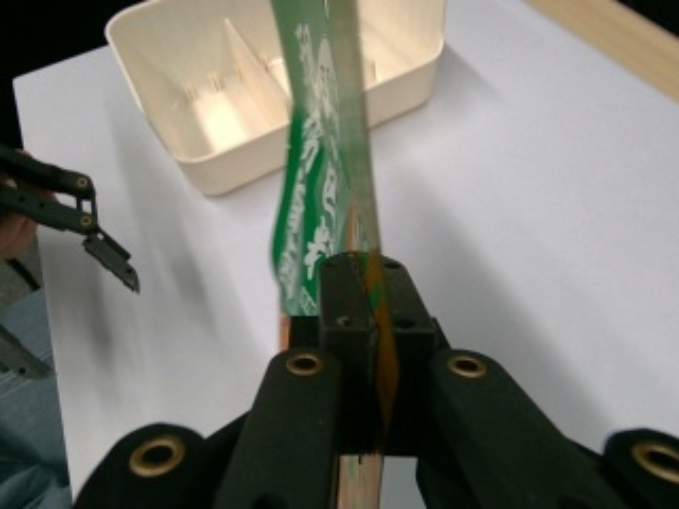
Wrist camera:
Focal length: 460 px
Input: Along the viewing direction, how far away is the surface at (181, 126)? Answer in a sentence.
Output: That's 15.6 inches.
Input: What depth would a depth sensor at the camera report for the surface at (588, 79)? Tell me briefly.
Output: 15.6 inches, roughly.
Input: Is the surface at (531, 367) nearer than 20 inches to the camera or not?
Output: Yes
Input: which one closer to camera, the surface at (153, 73) or the surface at (612, 412)? Answer in a sentence.
Output: The nearer one is the surface at (612, 412).
Input: What's the range from the camera to the surface at (618, 206)? Answer in a sentence.
Output: It's 12.8 inches away.
Input: Is the surface at (247, 200) less than 30 inches from the camera?
Output: Yes
